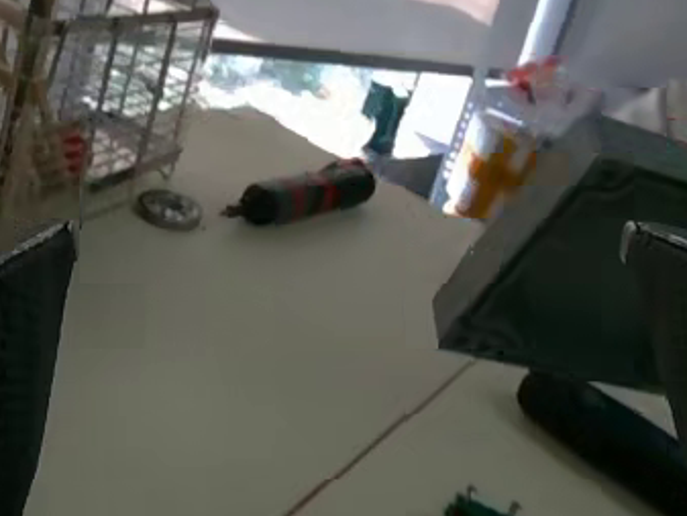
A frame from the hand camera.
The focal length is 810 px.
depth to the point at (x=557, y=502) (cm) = 42.4
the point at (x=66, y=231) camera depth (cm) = 9.8
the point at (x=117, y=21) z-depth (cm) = 46.4
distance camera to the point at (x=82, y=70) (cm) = 47.0
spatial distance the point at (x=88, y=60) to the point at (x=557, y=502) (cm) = 35.8
